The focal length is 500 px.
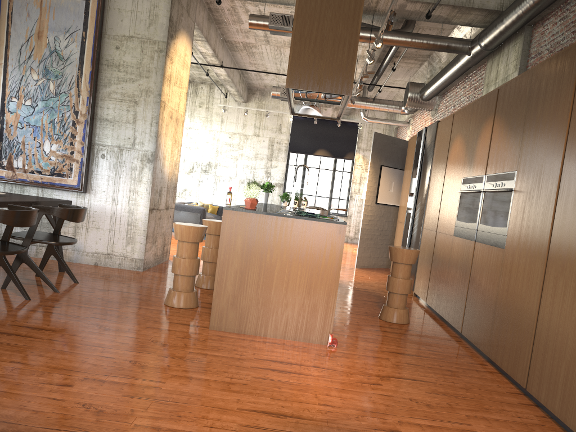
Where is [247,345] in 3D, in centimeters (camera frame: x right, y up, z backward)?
(-39, -107, -471)

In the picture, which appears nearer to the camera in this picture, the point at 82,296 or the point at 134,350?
the point at 134,350

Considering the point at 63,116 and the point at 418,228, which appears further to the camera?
the point at 418,228

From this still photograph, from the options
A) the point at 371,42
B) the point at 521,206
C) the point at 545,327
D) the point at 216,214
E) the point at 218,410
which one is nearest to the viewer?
the point at 218,410

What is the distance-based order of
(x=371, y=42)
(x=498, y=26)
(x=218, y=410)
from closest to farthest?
(x=218, y=410) < (x=498, y=26) < (x=371, y=42)

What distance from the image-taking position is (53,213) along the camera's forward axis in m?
5.70

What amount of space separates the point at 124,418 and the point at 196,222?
1100 cm

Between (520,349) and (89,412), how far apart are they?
356 cm

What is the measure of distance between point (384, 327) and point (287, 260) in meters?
1.86

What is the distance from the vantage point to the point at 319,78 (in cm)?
493

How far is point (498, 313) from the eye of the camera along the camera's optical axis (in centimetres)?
499

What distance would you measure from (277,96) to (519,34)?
311 inches

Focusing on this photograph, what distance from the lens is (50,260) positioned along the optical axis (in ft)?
25.2

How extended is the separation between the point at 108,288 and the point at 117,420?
3622mm

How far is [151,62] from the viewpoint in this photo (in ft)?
24.7

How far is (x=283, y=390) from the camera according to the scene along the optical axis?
3737 mm

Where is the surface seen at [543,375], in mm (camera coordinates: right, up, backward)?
(2039, -1146, -3985)

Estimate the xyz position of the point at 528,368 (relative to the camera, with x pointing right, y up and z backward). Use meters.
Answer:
(2.05, -1.16, -4.26)

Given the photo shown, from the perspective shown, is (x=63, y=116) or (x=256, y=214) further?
(x=63, y=116)

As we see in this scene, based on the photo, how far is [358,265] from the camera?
37.7 feet

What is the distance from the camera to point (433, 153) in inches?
334

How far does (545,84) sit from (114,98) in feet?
19.3

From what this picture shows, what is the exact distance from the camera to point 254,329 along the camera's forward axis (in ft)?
16.6
